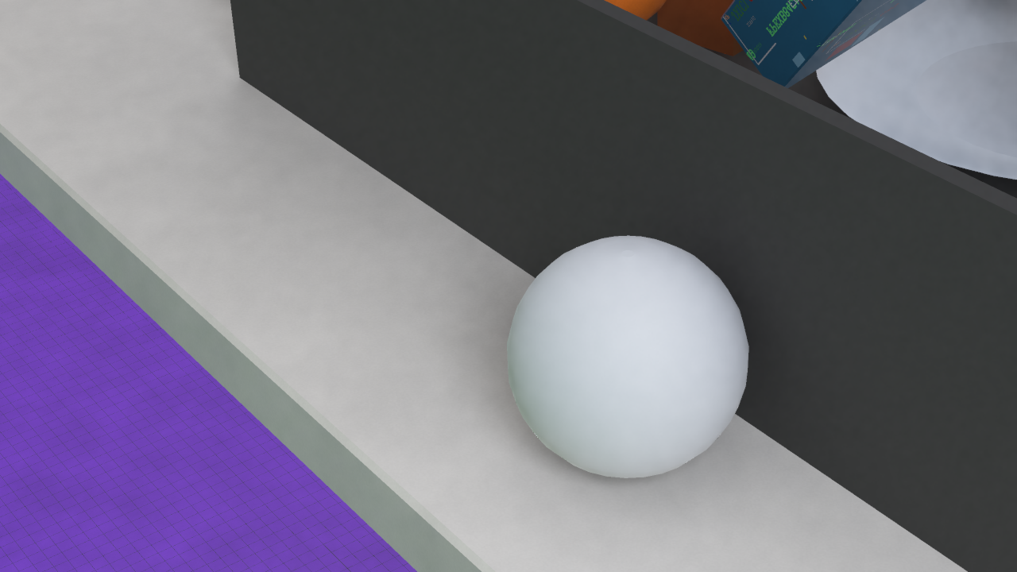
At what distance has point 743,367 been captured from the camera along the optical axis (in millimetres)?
535

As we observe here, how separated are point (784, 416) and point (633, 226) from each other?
83 mm

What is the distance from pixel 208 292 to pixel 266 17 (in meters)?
0.16

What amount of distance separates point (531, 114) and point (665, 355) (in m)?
0.14

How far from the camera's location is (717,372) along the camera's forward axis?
1.713 ft

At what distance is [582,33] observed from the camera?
0.58 metres

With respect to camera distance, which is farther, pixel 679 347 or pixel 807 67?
pixel 807 67

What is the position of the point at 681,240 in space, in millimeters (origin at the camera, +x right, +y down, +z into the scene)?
(56, -15, 576)

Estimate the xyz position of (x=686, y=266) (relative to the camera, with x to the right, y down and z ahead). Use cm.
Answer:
(5.3, -0.6, 53.1)

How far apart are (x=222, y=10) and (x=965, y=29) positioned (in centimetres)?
35.7

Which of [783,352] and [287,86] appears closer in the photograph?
[783,352]

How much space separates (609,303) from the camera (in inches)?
20.36

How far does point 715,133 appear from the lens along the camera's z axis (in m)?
0.54

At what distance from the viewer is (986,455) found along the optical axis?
494 millimetres

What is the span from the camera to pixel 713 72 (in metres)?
0.53

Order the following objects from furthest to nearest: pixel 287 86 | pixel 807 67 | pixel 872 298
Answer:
pixel 287 86 > pixel 807 67 > pixel 872 298

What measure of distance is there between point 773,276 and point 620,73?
8.4 cm

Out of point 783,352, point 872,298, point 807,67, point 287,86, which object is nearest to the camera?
point 872,298

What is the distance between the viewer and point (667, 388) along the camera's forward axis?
1.688ft

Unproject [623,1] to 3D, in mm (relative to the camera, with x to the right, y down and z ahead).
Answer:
(49, -122, 762)

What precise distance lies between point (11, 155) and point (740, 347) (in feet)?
1.26

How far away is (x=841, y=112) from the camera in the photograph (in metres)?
0.76
